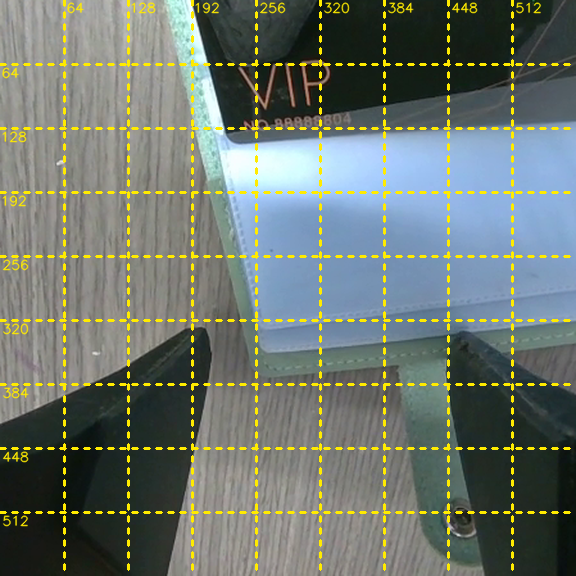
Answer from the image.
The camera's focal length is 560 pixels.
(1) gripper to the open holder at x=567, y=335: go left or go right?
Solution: The answer is right.
